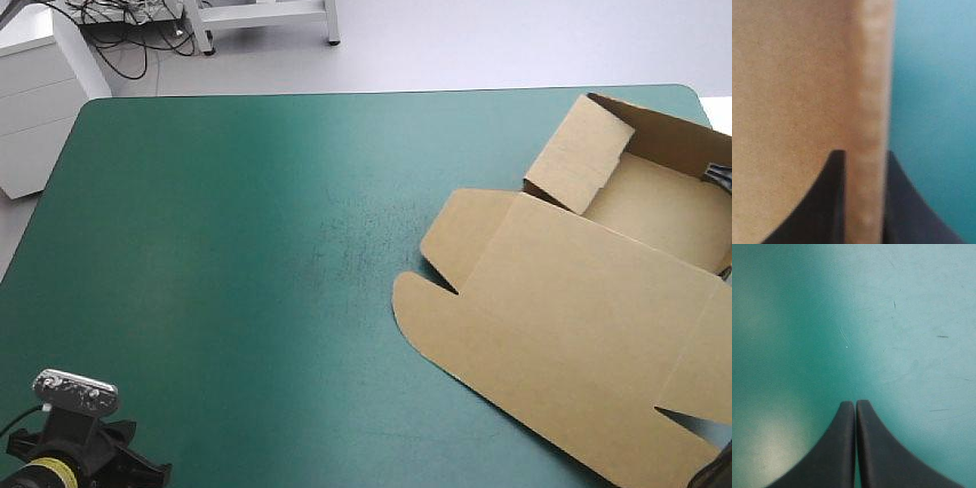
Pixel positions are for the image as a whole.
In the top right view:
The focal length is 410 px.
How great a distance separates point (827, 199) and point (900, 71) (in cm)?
14.7

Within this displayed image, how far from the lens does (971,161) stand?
0.241 meters

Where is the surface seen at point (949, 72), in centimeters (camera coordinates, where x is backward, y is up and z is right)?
(-22.9, 2.8, 5.4)

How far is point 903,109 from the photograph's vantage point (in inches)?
9.21

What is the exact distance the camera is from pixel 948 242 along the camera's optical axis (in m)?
0.078

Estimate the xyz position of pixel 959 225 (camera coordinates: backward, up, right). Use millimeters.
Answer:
(-249, -60, 61)

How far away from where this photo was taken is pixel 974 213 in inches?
9.75

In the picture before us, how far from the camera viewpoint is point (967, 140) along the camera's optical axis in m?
0.238

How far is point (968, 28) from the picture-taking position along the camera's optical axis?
0.730ft

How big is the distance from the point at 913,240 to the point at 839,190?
2.4 cm

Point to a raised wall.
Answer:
[866, 58]

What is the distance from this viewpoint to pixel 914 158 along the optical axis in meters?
0.241

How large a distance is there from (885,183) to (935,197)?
15.5cm

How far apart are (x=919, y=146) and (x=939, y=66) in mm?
47

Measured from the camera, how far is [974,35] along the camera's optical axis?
0.223 meters
